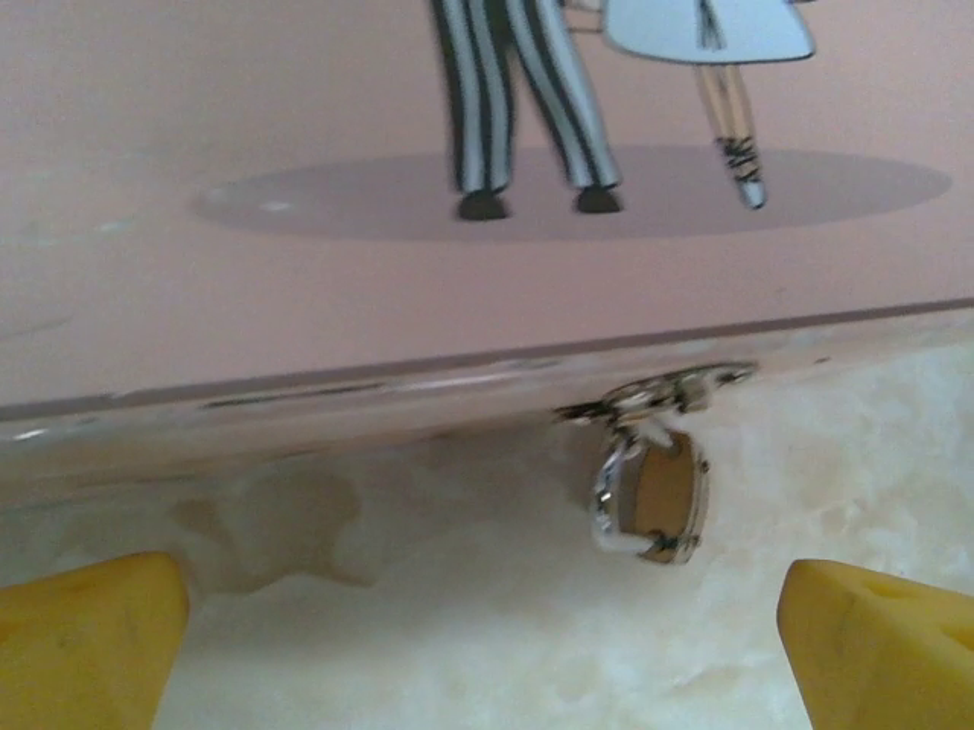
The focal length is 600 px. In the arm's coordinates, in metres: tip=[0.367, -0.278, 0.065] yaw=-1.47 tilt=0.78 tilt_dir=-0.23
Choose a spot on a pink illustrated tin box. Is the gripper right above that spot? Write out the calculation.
Pink illustrated tin box: at (457, 289)
Spot straight below the gripper: (416, 570)
Offset right in the picture ≈ -0.016 m, ignoring height (the point only appears right of the landing spot because of the viewpoint)
Offset up in the picture ≈ 0.034 m
Picture right, in the arm's axes = (cos(yaw), sin(yaw)) = (cos(-1.47), sin(-1.47)) = (0.101, -0.995)
Picture up, in the arm's axes = (-sin(yaw), cos(yaw)) = (0.995, 0.101)
Move = offset right * picture right + offset up * picture up = -0.016 * (0.101, -0.995) + 0.034 * (0.995, 0.101) = (0.032, 0.019) m
New position = tip + move = (0.367, -0.278) + (0.032, 0.019) = (0.399, -0.259) m
Distance to move = sqrt(0.032^2 + 0.019^2) = 0.037 m
Lined up (within 0.02 m)? 0.037 >= 0.02, so no
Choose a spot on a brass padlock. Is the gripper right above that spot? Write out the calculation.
Brass padlock: at (652, 499)
Spot straight below the gripper: (416, 570)
Offset right in the picture ≈ 0.049 m
Offset up in the picture ≈ 0.017 m
Picture right, in the arm's axes = (cos(yaw), sin(yaw)) = (cos(-1.47), sin(-1.47)) = (0.101, -0.995)
Picture up, in the arm's axes = (-sin(yaw), cos(yaw)) = (0.995, 0.101)
Move = offset right * picture right + offset up * picture up = 0.049 * (0.101, -0.995) + 0.017 * (0.995, 0.101) = (0.022, -0.047) m
New position = tip + move = (0.367, -0.278) + (0.022, -0.047) = (0.389, -0.325) m
Distance to move = sqrt(0.022^2 + (-0.047)^2) = 0.052 m
Lined up (within 0.02 m)? 0.052 >= 0.02, so no
